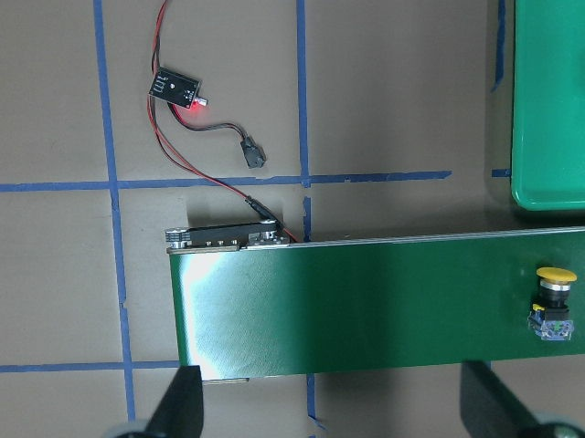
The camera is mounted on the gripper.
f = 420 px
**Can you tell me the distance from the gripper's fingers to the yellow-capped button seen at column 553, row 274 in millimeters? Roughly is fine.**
around 421 mm

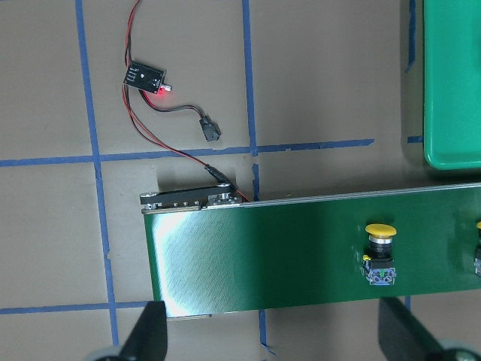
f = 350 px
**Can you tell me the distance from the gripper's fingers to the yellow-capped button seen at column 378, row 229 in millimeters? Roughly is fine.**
around 353 mm

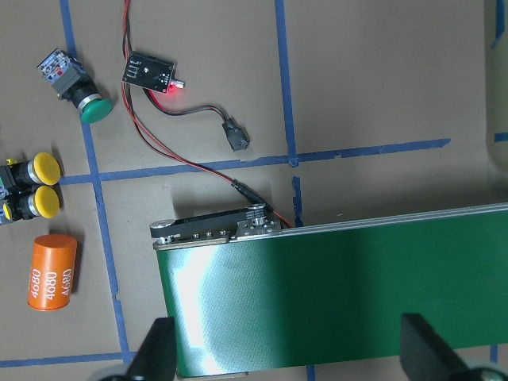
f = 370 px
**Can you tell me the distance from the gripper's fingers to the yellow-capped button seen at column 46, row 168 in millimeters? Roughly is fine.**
around 374 mm

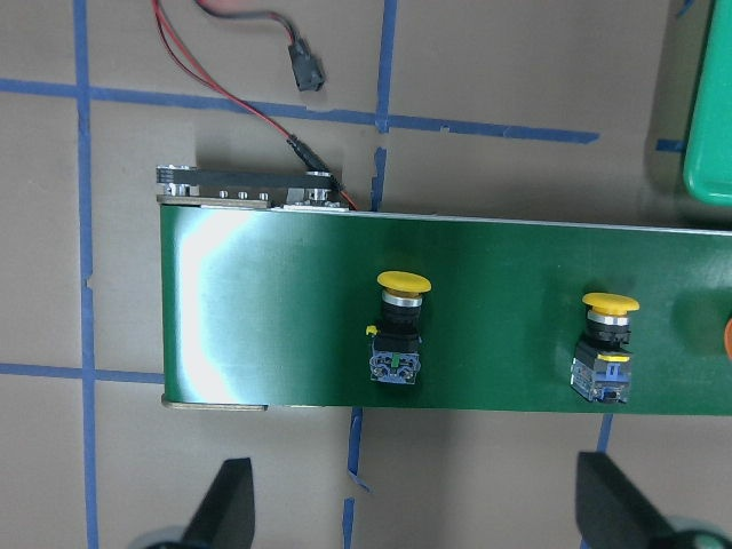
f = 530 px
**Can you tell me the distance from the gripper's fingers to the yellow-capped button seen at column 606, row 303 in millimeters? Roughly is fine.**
around 277 mm

